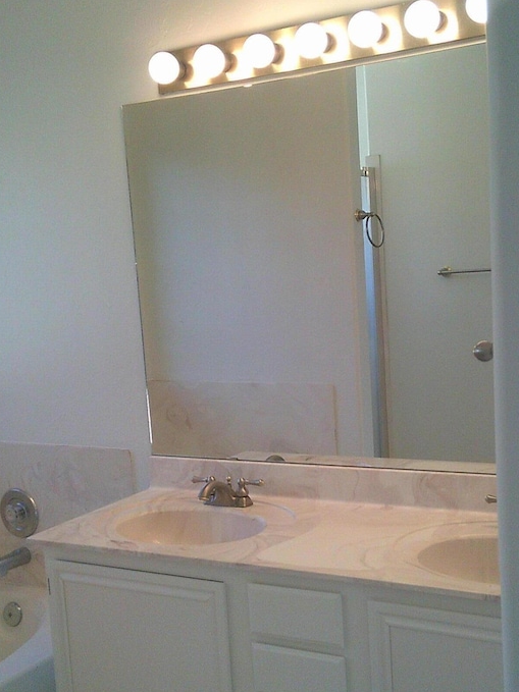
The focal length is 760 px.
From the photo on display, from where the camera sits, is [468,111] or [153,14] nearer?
[468,111]

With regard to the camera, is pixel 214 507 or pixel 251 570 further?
pixel 214 507

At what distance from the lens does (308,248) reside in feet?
6.70

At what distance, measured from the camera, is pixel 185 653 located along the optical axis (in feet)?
5.72

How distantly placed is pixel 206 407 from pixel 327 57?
1.03 metres

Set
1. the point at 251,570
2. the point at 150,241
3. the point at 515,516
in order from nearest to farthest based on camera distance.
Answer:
the point at 515,516, the point at 251,570, the point at 150,241

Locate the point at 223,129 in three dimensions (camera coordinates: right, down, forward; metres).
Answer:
(-0.10, -0.61, 2.15)

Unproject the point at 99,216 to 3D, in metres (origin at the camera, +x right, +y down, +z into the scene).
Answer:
(-0.50, -0.40, 2.40)

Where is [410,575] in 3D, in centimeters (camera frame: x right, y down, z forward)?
(29, 45, 147)

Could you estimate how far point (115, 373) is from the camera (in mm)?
2452

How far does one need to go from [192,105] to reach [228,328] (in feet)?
2.11

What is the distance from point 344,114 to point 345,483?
97 centimetres

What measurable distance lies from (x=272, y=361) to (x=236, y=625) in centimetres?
73

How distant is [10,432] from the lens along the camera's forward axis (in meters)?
2.70

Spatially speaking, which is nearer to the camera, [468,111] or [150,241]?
[468,111]

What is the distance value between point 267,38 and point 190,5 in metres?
0.28

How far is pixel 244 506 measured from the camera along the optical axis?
2061 millimetres

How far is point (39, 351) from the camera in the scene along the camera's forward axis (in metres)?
2.59

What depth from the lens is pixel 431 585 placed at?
1.41 meters

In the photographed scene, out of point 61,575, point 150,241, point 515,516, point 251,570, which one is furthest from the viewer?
point 150,241

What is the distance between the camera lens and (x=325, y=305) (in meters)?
2.04

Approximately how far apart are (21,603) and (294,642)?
1351 mm

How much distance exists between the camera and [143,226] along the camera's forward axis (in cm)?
231
